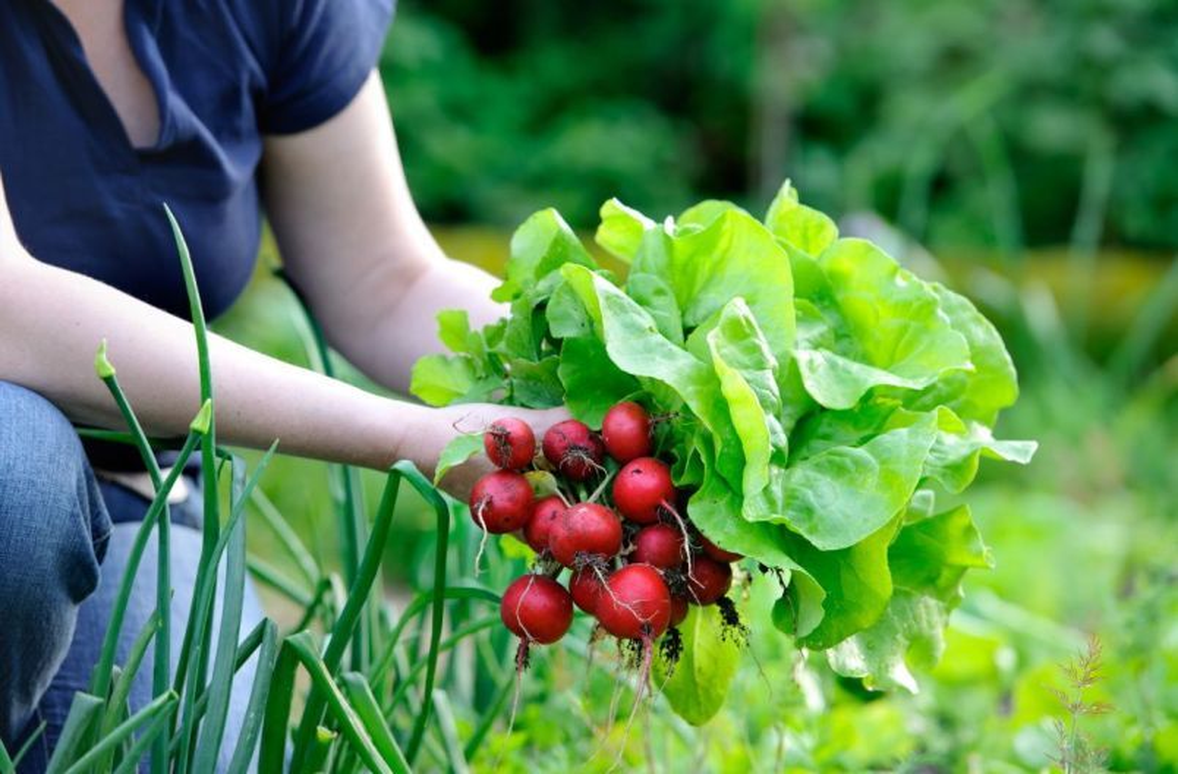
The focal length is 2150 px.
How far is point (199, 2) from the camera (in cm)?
121.7
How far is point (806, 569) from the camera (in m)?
1.056
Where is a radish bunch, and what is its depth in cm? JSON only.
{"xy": [597, 531], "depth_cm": 100.6}
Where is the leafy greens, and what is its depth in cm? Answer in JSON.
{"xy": [768, 406], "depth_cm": 103.5}
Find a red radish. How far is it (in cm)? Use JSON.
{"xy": [635, 604], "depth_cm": 99.5}
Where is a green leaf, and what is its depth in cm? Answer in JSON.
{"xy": [658, 359], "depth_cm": 102.5}
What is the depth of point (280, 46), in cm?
126.0
